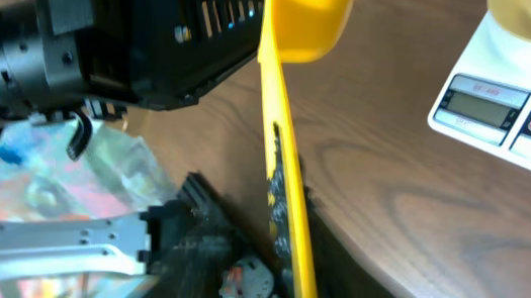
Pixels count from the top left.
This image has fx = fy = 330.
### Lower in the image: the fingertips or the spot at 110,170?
the fingertips

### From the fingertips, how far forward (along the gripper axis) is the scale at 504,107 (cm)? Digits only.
20.8

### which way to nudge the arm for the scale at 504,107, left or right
right

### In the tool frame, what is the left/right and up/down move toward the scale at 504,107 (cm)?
right: 23.7, then down: 4.9

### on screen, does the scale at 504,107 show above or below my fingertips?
above

